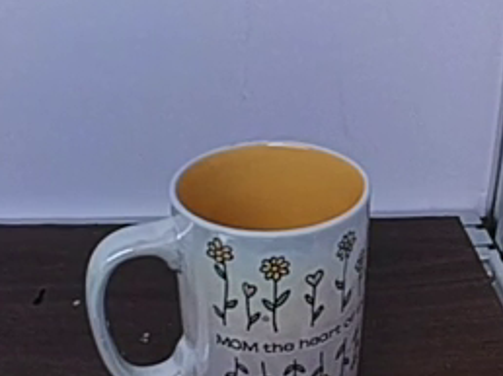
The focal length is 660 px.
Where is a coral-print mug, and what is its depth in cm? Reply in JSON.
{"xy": [260, 238], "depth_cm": 24.9}
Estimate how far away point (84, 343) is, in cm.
37.1
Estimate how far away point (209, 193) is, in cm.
30.8
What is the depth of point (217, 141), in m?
0.498
